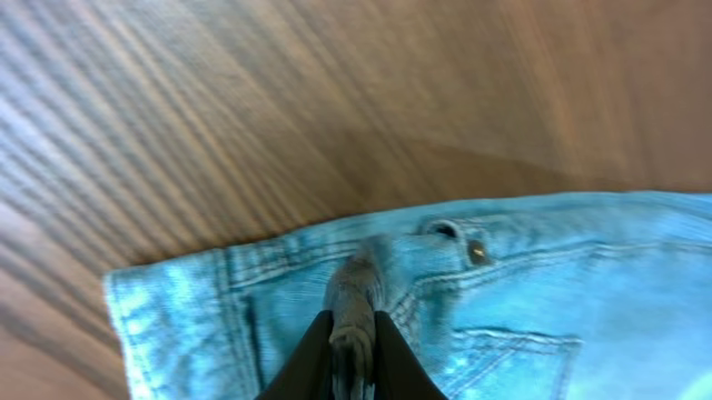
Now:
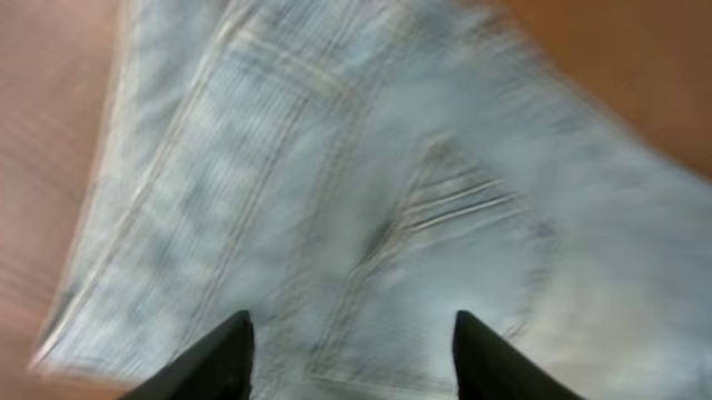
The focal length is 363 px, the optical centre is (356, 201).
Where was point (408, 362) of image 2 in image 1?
out of view
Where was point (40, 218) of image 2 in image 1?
[160, 211]
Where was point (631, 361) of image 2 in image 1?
out of view
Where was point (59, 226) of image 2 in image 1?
[175, 223]
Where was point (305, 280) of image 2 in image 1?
hidden
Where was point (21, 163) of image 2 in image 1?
[160, 153]
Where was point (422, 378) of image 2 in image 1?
out of view
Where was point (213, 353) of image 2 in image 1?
on the gripper
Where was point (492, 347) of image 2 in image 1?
on the gripper
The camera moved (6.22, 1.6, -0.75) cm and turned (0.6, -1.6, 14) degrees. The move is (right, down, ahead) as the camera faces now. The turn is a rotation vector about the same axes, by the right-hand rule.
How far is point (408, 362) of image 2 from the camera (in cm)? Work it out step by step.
Match in image 1: out of view, so can't triangulate
Estimated depth ≈ 23.1 cm
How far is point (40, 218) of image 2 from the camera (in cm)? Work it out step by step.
Match in image 1: (160, 211)
Lens distortion: small
With the camera's turn undone = (160, 211) rotated by (-0.6, 1.6, -14) degrees = (181, 260)
Shift in x = 181 − 40 = 141 px
Pixels from centre = 181 − 356 = -175 px
Depth = (focal length × move right − pixels from centre × move ahead) / shift = (363 × 6.22 − (-175) × (-0.75)) / 141 = (2257.86 − 131.25) / 141 = 2126.61 / 141 = 15.1 cm
